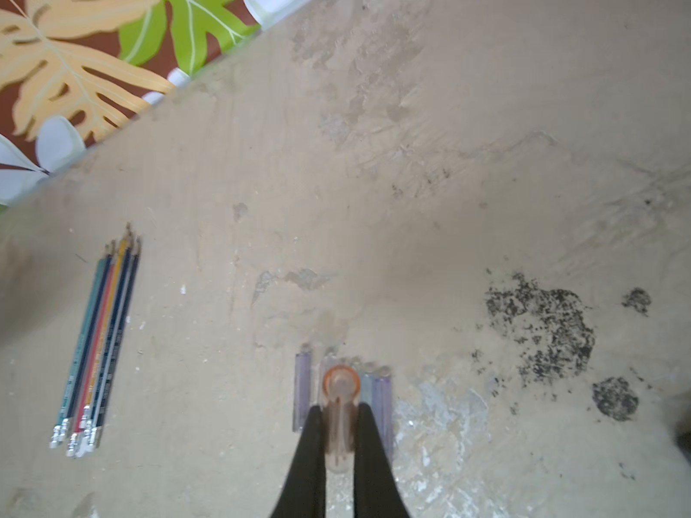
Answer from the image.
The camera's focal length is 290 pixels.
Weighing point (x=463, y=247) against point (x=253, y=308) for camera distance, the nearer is point (x=463, y=247).
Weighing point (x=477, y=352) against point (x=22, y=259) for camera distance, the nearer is point (x=477, y=352).
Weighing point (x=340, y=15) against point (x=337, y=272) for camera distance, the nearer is point (x=337, y=272).
